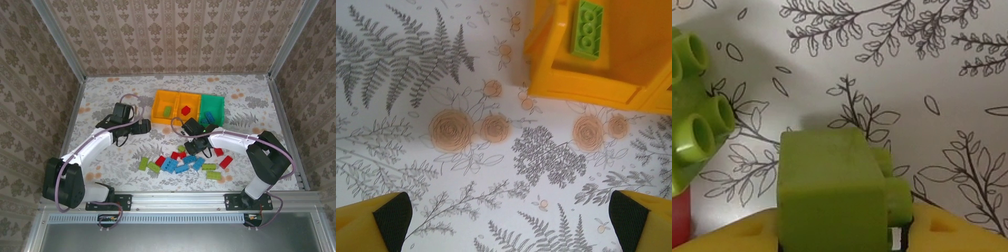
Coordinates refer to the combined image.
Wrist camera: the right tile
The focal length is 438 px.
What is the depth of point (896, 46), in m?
0.105
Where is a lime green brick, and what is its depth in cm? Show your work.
Position in the image: (828, 198)
Edge pixels: (779, 230), (891, 230)
Apparent size = 891 - 779 = 112 px
Actual size: about 1.9 cm
Distance = focal length * actual size / apparent size = 438 * 1.9 / 112 = 7.4 cm
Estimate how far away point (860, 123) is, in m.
0.109
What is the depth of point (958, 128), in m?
0.108
